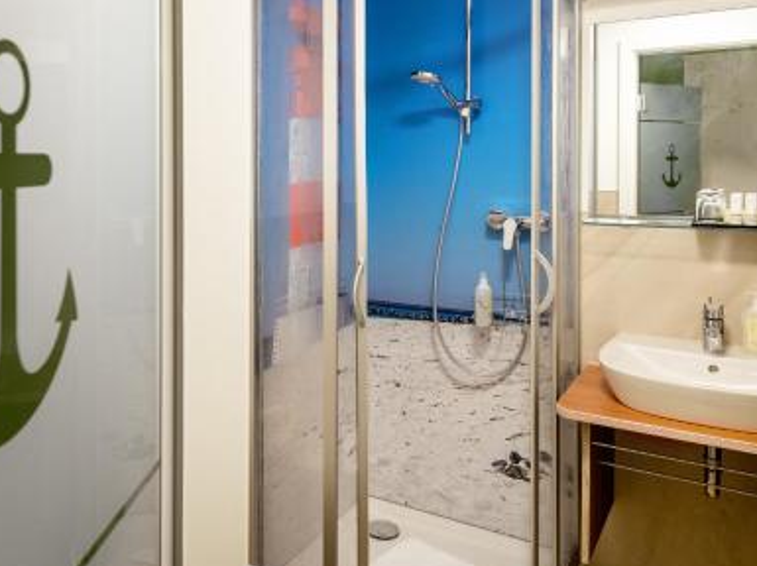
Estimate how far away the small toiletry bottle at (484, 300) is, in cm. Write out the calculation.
Opposite edges: (483, 272), (483, 329)
Real span: about 20.8 cm
Span in pixels = 329 - 272 = 57 px
Focal length: about 670 px
Depth = focal length * real span / span in pixels = 670 * 20.8 / 57 = 244.5 cm
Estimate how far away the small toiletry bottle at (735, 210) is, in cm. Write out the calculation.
Opposite edges: (735, 191), (733, 224)
Real span: about 10.0 cm
Span in pixels = sqrt((735 - 733)^2 + (224 - 191)^2) = 33 px
Depth = focal length * real span / span in pixels = 670 * 10.0 / 33 = 203.0 cm
